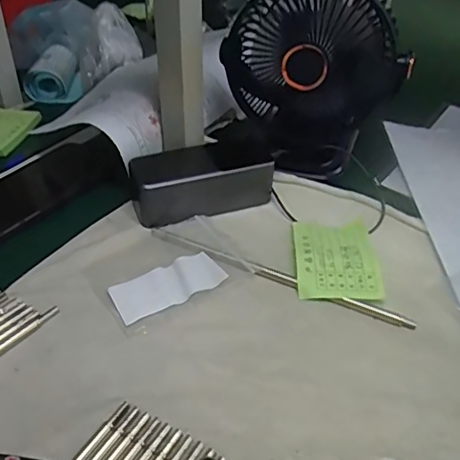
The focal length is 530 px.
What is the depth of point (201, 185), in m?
0.486
